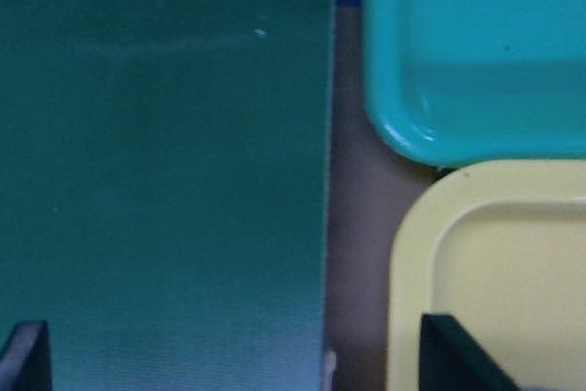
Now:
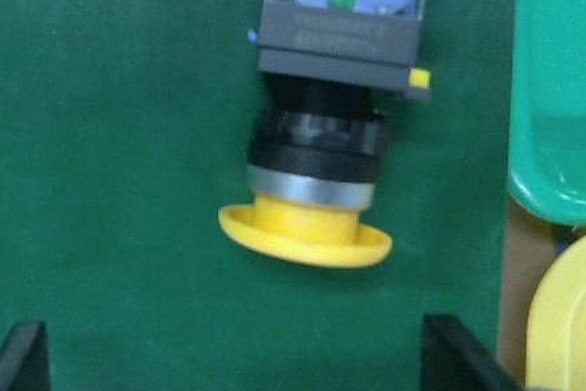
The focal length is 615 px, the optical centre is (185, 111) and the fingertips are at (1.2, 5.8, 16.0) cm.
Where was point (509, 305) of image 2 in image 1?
[374, 239]
